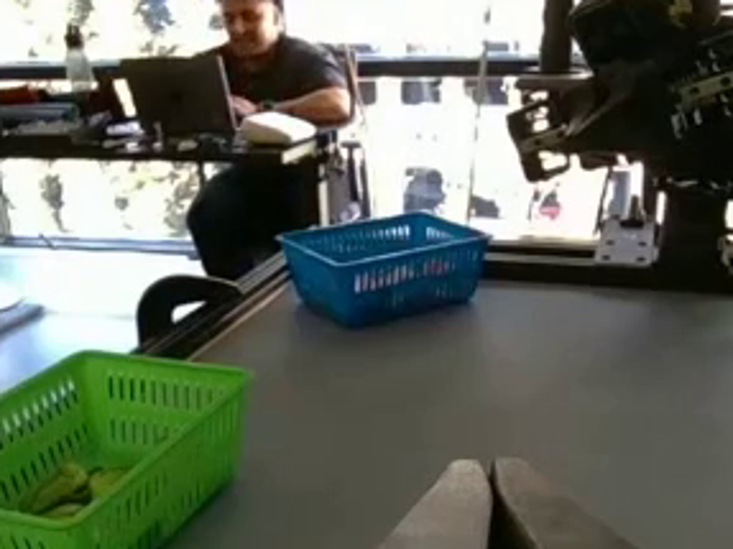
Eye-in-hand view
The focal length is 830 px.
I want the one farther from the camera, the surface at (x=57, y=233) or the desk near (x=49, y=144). The surface at (x=57, y=233).
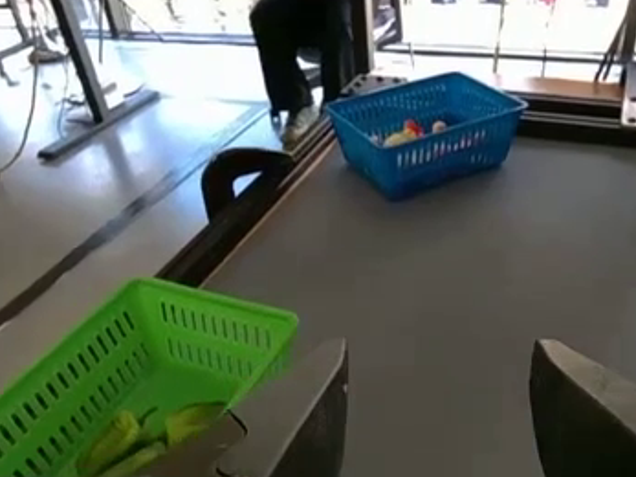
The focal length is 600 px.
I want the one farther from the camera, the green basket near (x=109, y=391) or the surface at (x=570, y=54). The surface at (x=570, y=54).
